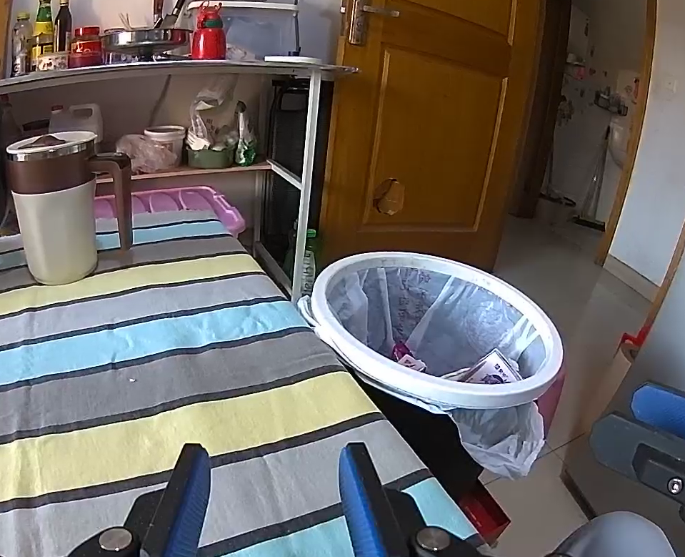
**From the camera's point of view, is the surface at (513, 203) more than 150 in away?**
nope

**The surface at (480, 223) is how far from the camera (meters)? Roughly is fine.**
1.68

